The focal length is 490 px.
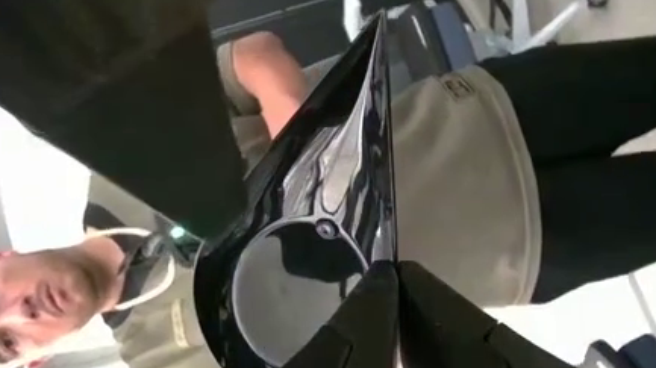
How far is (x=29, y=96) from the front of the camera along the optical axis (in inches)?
2.63

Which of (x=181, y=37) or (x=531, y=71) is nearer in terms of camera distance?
(x=181, y=37)

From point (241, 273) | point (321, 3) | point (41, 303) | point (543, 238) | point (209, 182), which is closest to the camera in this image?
point (209, 182)

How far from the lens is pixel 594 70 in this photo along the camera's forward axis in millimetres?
795

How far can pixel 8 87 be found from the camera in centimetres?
6.5

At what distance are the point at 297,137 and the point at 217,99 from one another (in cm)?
4.6

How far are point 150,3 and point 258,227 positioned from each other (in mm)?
62

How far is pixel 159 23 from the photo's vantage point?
71 millimetres

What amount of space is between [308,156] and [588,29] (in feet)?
6.396

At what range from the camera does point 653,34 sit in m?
1.445

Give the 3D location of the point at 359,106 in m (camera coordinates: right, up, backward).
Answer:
(0.008, 0.019, -0.125)

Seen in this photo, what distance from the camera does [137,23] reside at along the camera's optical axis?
70mm

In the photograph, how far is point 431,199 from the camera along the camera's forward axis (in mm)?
736

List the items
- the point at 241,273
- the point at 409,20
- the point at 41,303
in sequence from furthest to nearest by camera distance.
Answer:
the point at 409,20 > the point at 41,303 > the point at 241,273

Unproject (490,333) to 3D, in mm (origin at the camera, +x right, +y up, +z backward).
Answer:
(24, -22, -69)

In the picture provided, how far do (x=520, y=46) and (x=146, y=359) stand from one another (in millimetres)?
1878

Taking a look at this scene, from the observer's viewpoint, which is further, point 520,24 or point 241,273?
point 520,24

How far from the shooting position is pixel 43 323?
26.48 inches

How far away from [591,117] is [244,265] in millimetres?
820

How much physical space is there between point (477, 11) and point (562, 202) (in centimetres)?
202.4

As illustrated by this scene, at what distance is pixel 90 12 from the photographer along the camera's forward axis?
0.067 m

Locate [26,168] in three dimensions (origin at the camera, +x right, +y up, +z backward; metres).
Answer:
(-2.058, 0.100, -3.490)

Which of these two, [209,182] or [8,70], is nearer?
[8,70]
